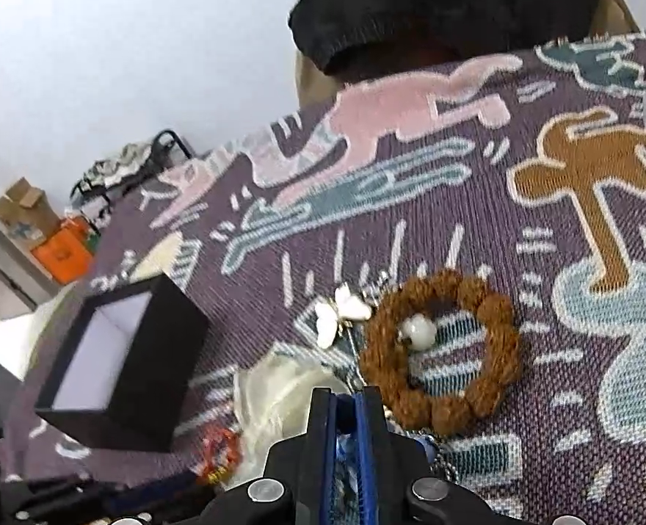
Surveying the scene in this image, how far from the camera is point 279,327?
12.26 inches

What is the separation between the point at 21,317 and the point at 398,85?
320.9 centimetres

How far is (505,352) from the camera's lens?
20.4cm

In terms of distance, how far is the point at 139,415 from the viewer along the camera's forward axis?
262mm

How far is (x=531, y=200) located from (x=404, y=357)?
5.81 inches

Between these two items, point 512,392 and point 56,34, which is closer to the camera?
point 512,392

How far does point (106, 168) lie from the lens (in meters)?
1.874

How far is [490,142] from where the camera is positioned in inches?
13.85

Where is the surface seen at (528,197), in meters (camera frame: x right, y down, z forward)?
(0.142, -0.047, 0.289)

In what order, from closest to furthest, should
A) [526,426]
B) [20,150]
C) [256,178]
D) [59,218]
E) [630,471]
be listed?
[630,471] → [526,426] → [256,178] → [20,150] → [59,218]

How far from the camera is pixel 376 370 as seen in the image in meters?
0.221

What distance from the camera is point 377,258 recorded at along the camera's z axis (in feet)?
1.034

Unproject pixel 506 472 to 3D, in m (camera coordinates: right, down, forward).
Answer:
(0.082, 0.094, 0.176)

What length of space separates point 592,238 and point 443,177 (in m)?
0.134

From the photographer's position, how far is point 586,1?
0.436 metres

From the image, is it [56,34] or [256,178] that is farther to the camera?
[56,34]

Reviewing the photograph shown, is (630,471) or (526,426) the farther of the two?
(526,426)

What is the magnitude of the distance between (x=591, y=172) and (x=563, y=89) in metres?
0.129

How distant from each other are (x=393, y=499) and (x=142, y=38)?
1.977m

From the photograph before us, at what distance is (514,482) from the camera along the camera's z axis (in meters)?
0.170

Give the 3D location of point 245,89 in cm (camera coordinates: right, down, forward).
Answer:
(-32.5, -72.2, 177.1)

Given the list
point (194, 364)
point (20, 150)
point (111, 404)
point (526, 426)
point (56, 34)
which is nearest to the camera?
point (526, 426)

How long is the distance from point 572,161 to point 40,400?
439 millimetres
